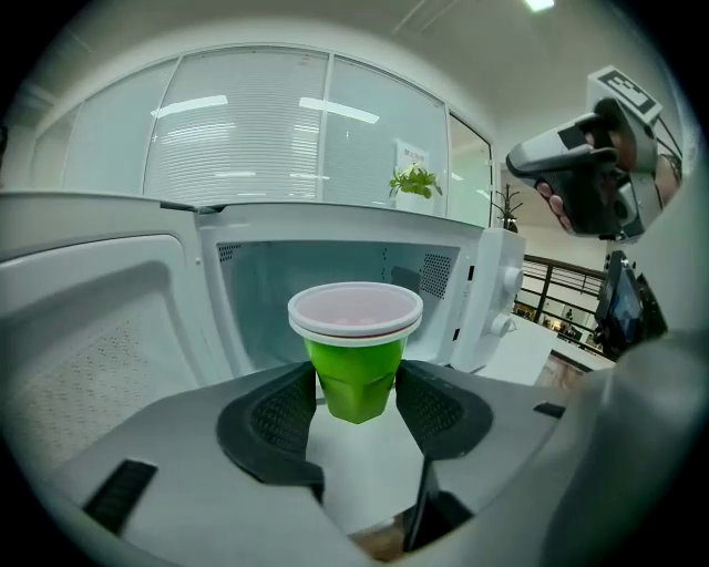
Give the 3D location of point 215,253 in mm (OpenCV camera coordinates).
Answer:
(-124, -25, 124)

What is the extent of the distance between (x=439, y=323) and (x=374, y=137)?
1286mm

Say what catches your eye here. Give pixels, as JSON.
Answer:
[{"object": "open microwave", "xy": [334, 266]}, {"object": "glass wall", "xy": [245, 134]}, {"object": "door", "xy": [101, 342]}, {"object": "cup", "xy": [355, 352]}]

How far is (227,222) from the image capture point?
11.9 cm

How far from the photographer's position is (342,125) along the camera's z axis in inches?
33.95

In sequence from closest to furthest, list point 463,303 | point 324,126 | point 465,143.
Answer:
point 463,303 → point 324,126 → point 465,143

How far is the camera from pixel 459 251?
0.207 metres

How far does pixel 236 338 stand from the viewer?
0.534 ft

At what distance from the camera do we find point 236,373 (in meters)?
0.164

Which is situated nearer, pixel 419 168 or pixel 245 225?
pixel 245 225

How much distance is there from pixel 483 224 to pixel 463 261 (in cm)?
217.7

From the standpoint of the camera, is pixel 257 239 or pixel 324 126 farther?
pixel 324 126

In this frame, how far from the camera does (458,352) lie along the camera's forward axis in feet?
0.848

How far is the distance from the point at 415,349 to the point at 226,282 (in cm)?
30.8

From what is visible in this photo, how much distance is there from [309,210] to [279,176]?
3.175ft

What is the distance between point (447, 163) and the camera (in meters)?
1.232

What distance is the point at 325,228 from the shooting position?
0.472 feet

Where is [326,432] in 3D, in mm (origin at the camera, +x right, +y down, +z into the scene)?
(-38, 203, 178)
